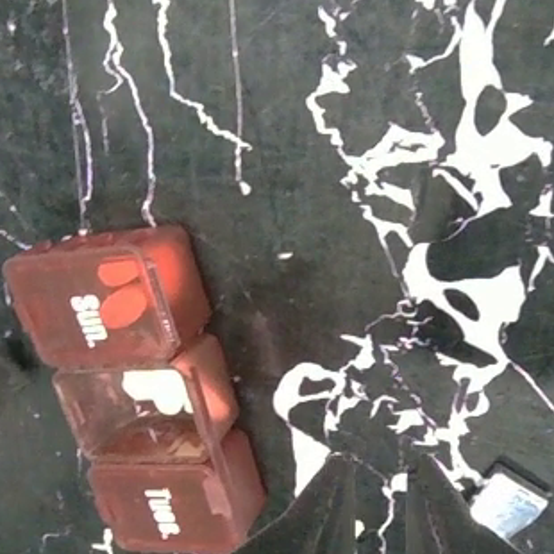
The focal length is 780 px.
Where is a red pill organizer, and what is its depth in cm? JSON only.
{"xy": [109, 297], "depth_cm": 17.4}
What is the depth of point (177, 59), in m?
0.17
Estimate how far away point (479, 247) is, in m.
0.17
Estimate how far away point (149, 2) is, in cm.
16.3
